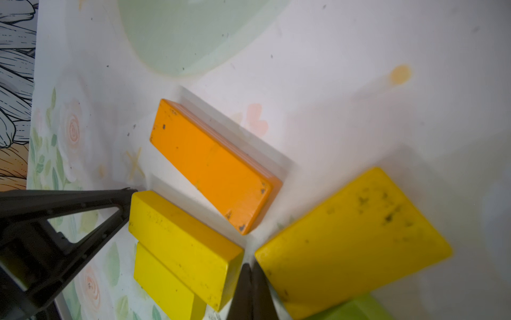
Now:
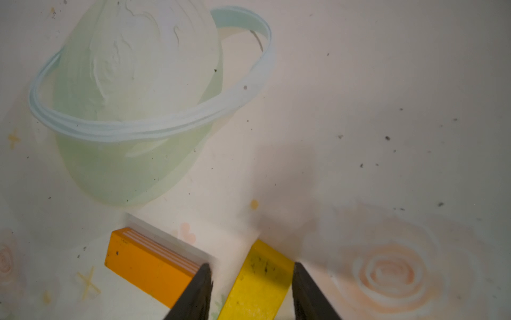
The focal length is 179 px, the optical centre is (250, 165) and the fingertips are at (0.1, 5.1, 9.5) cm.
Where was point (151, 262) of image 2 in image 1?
[202, 143]
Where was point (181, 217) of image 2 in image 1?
[251, 95]
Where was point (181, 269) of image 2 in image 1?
[241, 161]
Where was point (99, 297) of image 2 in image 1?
[143, 181]
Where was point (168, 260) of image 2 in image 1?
[225, 146]
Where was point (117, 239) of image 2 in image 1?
[166, 108]
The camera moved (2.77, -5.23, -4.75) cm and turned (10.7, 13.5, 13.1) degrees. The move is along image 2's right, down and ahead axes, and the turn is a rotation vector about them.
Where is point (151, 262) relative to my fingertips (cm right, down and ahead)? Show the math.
Same point in image 1: (202, 143)
Lens distortion: small, but non-square pixels can throw off triangulation
Depth by eye ~ 13.3 cm
Right of the camera ~ -7.4 cm
Down from the camera ~ 6.6 cm
From the fingertips = (right, down, depth) - fingertips = (-7.4, 6.6, 13.3) - (0.1, 5.1, 9.5) = (-7.5, 1.5, 3.8) cm
Would closing now pinch that exact spot? no
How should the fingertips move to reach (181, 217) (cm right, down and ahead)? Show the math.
Same point in image 1: (251, 95)
Lens distortion: small, but non-square pixels can throw off triangulation
Depth by eye ~ 14.4 cm
Right of the camera ~ -5.6 cm
Down from the camera ~ 3.9 cm
From the fingertips = (right, down, depth) - fingertips = (-5.6, 3.9, 14.4) - (0.1, 5.1, 9.5) = (-5.7, -1.2, 4.9) cm
Would closing now pinch that exact spot? no
